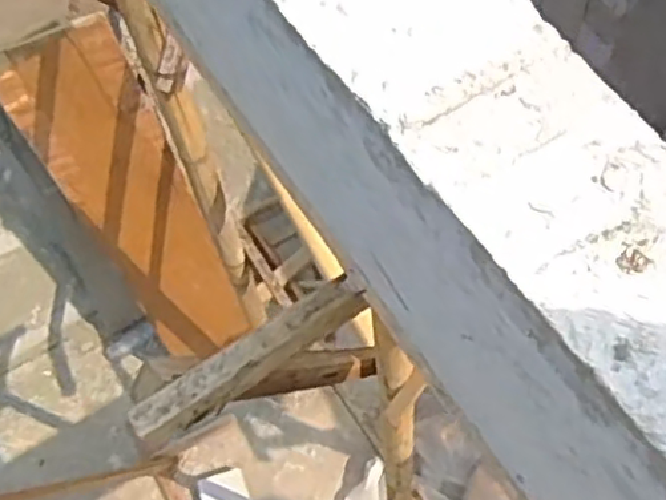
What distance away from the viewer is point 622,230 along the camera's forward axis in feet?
1.725

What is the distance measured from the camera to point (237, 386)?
3.153ft

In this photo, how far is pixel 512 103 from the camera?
0.569 m

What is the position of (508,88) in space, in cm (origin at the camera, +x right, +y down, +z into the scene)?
(12.0, -11.1, 57.3)

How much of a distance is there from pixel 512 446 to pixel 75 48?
2.364m

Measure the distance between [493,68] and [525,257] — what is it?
5.68 inches

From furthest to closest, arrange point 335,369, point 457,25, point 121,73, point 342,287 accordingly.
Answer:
point 121,73, point 335,369, point 342,287, point 457,25

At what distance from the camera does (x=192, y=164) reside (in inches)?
89.69

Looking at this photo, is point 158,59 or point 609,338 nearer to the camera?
point 609,338

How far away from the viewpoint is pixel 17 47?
2641 millimetres

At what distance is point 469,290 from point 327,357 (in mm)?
671

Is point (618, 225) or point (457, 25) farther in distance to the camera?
point (457, 25)

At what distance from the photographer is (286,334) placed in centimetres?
95.9

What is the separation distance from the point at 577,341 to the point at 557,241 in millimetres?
66

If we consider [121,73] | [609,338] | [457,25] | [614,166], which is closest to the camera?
[609,338]

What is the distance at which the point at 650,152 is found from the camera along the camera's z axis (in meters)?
0.542

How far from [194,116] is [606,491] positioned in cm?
164.5

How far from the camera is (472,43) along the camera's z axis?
1.923 ft

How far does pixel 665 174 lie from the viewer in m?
0.534

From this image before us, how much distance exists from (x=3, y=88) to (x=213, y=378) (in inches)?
82.46

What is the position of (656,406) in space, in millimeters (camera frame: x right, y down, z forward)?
(182, 88, 467)

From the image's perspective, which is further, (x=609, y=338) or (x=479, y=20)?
(x=479, y=20)

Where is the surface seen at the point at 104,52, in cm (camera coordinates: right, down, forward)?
(-74.4, -64.3, 277.1)
